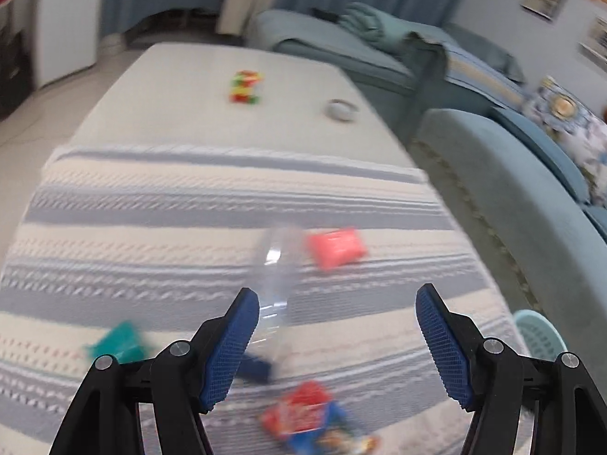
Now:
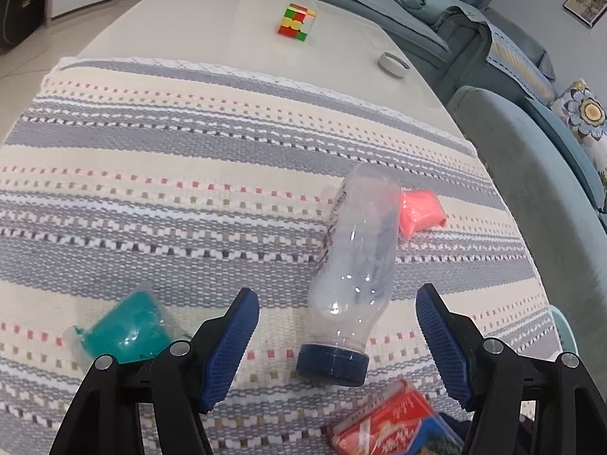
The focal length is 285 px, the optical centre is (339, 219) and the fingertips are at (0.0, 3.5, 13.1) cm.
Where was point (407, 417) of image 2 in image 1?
[310, 406]
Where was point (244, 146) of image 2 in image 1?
[199, 213]
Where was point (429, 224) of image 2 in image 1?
[350, 258]
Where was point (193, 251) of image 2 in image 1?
[162, 295]
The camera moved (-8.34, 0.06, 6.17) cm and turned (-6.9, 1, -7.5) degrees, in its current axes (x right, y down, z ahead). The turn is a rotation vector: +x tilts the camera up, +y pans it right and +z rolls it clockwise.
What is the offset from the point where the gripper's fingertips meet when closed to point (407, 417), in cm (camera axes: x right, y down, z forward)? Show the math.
In image 1: (310, 406)
Lens distortion: too large to triangulate
Estimated depth ≈ 13.9 cm
Right of the camera ≈ 4.2 cm
Down from the camera ≈ 12.1 cm
Offset = (right, down, depth) - fingertips = (4.2, 12.1, 13.9) - (0.0, 3.5, 13.1) = (4.2, 8.6, 0.8) cm
Between the fingers? no
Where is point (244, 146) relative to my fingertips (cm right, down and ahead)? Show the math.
In image 1: (199, 213)
Lens distortion: too large to triangulate
Estimated depth ≈ 24.3 cm
Right of the camera ≈ -8.6 cm
Down from the camera ≈ -6.6 cm
Offset = (right, down, depth) - fingertips = (-8.6, -6.6, 24.3) - (0.0, 3.5, 13.1) = (-8.6, -10.1, 11.2) cm
Between the fingers? no
